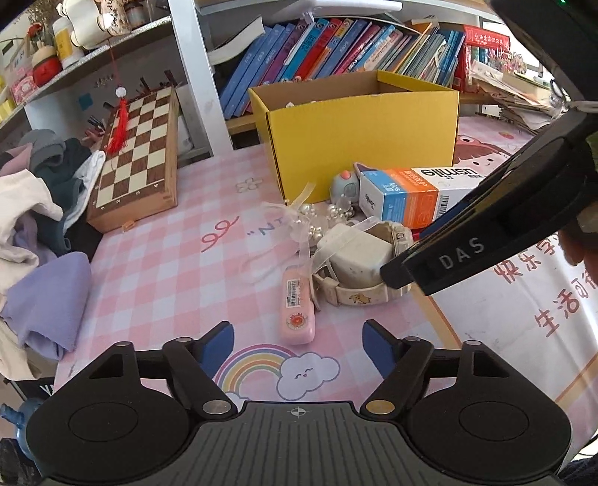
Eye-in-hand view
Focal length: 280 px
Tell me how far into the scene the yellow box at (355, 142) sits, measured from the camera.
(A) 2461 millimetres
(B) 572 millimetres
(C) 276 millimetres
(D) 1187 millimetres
(C) 276 millimetres
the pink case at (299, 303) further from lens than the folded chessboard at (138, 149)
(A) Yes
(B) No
(B) No
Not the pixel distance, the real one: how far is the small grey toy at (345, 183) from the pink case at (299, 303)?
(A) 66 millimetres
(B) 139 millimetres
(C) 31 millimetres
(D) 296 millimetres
(B) 139 millimetres
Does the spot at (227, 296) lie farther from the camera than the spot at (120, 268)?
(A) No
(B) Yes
(A) No
